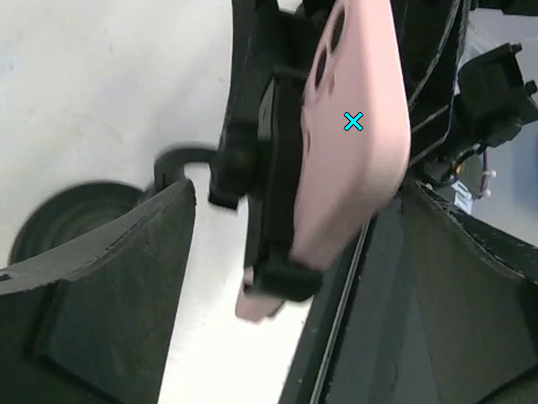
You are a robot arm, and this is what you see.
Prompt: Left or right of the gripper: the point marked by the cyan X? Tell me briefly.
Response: From what I can see, right.

